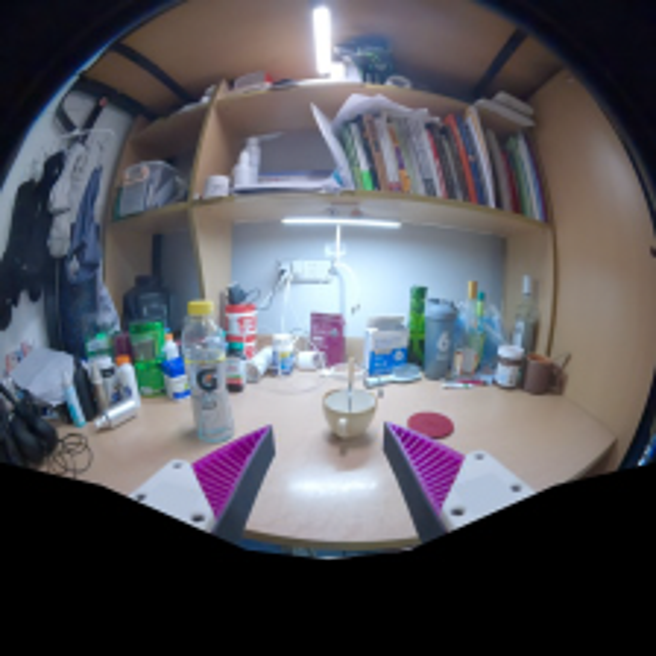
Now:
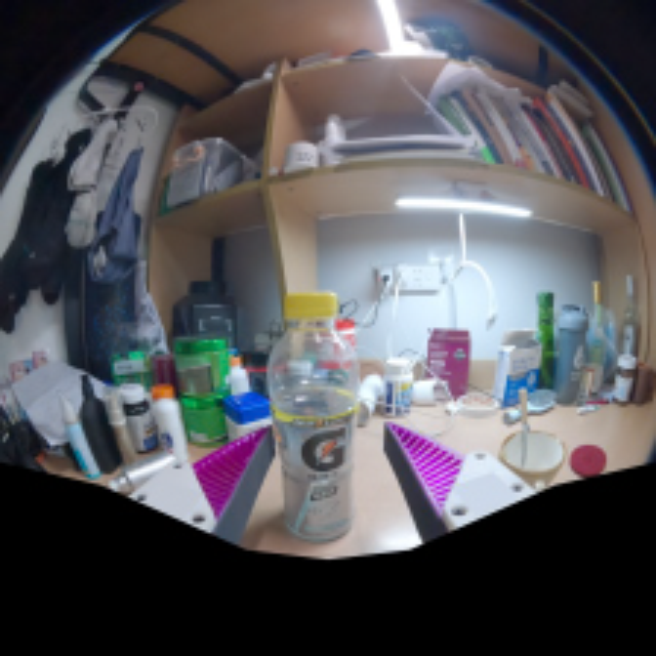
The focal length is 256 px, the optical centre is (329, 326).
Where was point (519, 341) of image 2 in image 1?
[386, 324]
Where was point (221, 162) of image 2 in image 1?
[160, 181]
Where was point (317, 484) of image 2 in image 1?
[205, 400]
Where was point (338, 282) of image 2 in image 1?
[248, 273]
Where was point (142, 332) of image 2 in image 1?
[102, 318]
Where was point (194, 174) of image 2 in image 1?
[140, 191]
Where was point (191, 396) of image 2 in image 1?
[141, 361]
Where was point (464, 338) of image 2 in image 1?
[337, 320]
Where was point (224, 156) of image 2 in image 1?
[162, 175]
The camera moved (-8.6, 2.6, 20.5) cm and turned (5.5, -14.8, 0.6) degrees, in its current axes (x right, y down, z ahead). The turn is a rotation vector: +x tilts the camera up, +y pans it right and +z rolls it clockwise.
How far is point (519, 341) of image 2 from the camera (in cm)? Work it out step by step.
Same point in image 1: (386, 324)
Lens distortion: too large to triangulate
Depth: about 44.0 cm
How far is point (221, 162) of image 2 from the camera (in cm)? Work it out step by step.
Same point in image 1: (160, 181)
Lens distortion: too large to triangulate
Depth: about 48.0 cm
